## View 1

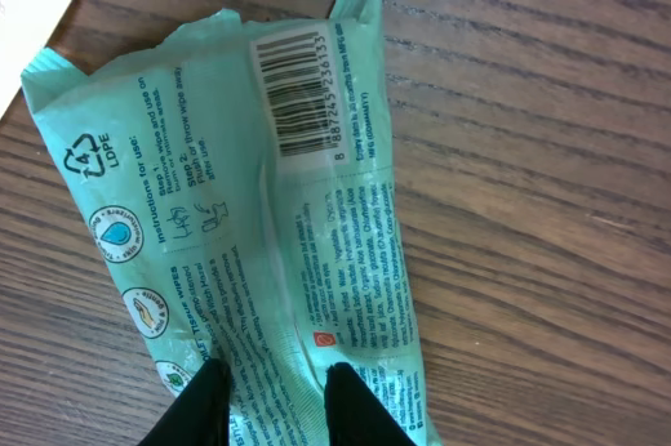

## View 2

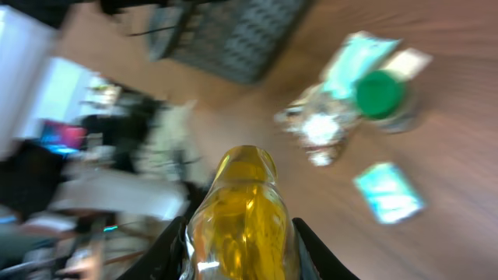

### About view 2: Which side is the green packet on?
right

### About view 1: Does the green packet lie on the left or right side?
left

